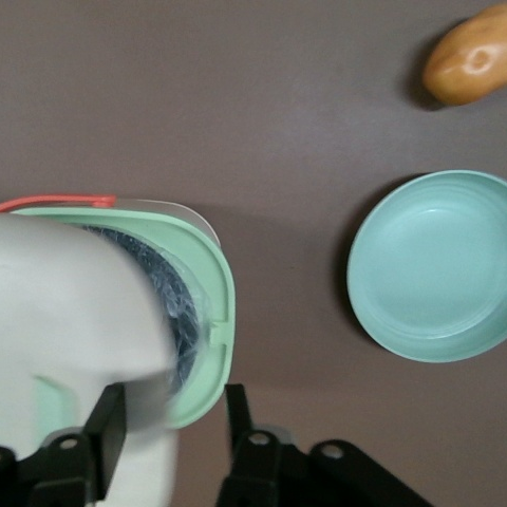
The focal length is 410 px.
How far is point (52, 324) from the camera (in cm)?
14.9
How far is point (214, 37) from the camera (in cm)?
38.3
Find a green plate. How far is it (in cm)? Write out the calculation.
Location: (442, 277)
Edge pixels: (442, 172), (442, 361)
Apparent size = 361 - 172 = 189 px
Actual size ≈ 19.7 cm
Distance from the camera = focal length × actual size / apparent size = 410 × 19.7 / 189 = 42.7 cm
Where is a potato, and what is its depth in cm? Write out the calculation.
Location: (484, 53)
Edge pixels: (461, 23), (501, 87)
Apparent size = √((501 - 461)² + (87 - 23)²) = 75 px
Actual size ≈ 6.4 cm
Distance from the camera = focal length × actual size / apparent size = 410 × 6.4 / 75 = 35.0 cm
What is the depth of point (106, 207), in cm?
25.7
